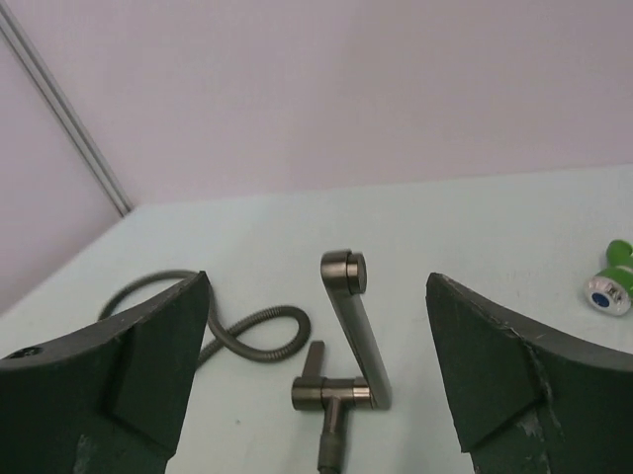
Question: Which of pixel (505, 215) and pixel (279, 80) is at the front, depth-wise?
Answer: pixel (505, 215)

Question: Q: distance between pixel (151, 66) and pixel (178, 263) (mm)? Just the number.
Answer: 356

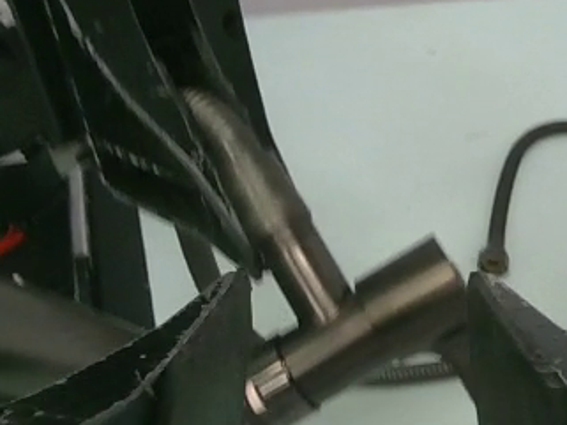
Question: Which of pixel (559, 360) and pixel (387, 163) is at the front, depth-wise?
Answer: pixel (559, 360)

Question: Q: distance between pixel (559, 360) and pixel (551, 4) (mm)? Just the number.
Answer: 830

